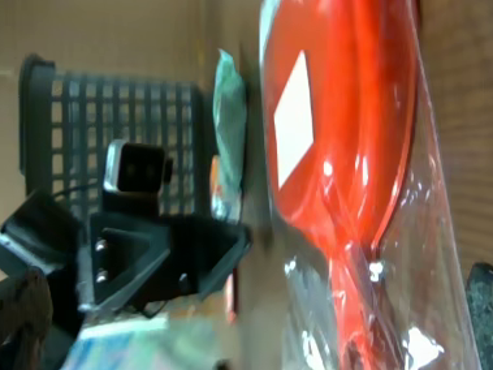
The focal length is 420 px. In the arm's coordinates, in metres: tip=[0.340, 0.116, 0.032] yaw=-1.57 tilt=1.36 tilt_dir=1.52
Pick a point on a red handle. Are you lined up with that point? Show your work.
Red handle: pixel (367, 341)
Going straight down, the gripper lands at: (470, 269)
Offset right in the image ≈ -0.035 m
Offset up in the image ≈ -0.059 m
Image right, in the arm's axes = (cos(yaw), sin(yaw)) = (cos(-1.57), sin(-1.57)) = (0.001, -1.000)
Image up, in the arm's axes = (-sin(yaw), cos(yaw)) = (1.000, 0.001)
Move = offset right × image right + offset up × image up = -0.035 × (0.001, -1.000) + (-0.059) × (1.000, 0.001) = (-0.059, 0.035) m
Target = tip + move = (0.340, 0.116) + (-0.059, 0.035) = (0.281, 0.151) m
Length of the move = √((-0.059)² + 0.035²) = 0.069 m
Lined up (within 0.02 m)? 0.069 ≥ 0.02, so no
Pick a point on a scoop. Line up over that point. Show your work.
Scoop: pixel (341, 37)
Going straight down, the gripper lands at: (470, 269)
Offset right in the image ≈ -0.083 m
Offset up in the image ≈ 0.047 m
Image right, in the arm's axes = (cos(yaw), sin(yaw)) = (cos(-1.57), sin(-1.57)) = (0.001, -1.000)
Image up, in the arm's axes = (-sin(yaw), cos(yaw)) = (1.000, 0.001)
Move = offset right × image right + offset up × image up = -0.083 × (0.001, -1.000) + 0.047 × (1.000, 0.001) = (0.047, 0.083) m
Target = tip + move = (0.340, 0.116) + (0.047, 0.083) = (0.387, 0.199) m
Length of the move = √(0.047² + 0.083²) = 0.095 m
Lined up already (within 0.02 m)? 0.095 ≥ 0.02, so no
